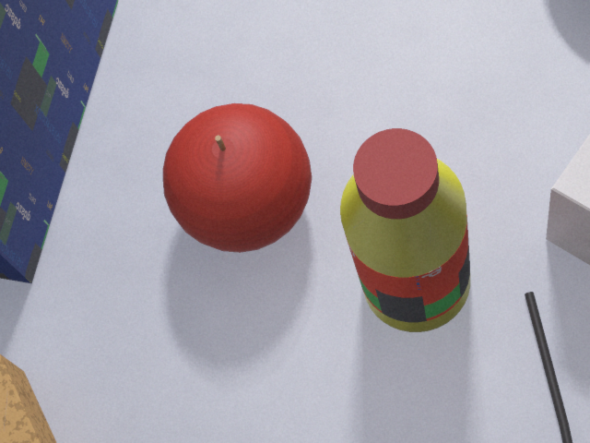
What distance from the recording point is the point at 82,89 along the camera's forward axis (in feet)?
1.951

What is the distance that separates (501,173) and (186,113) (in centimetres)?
15.5

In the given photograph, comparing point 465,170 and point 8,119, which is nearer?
point 8,119

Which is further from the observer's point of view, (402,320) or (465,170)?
(465,170)

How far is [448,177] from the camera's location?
454 millimetres

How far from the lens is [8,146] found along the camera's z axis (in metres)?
0.527

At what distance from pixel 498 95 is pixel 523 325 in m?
0.113

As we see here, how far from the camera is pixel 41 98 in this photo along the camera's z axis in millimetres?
552

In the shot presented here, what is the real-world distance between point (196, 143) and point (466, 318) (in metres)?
0.140

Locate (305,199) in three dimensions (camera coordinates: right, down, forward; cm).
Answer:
(0.5, -1.0, 53.4)

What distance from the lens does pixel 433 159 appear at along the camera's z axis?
428 mm

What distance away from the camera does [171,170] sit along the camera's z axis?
0.524 m

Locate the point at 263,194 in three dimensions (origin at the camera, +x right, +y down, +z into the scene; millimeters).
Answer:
(-13, -11, 512)

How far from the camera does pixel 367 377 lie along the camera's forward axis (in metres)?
0.530

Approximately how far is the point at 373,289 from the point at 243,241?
0.210 ft

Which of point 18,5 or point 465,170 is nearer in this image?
point 18,5

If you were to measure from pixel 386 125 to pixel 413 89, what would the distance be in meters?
0.022

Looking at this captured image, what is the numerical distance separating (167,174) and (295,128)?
0.081 meters

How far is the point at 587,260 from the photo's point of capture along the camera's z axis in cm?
52.9

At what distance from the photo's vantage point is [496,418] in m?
0.515

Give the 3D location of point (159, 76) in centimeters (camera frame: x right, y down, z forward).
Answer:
(-6.7, -7.2, 60.3)
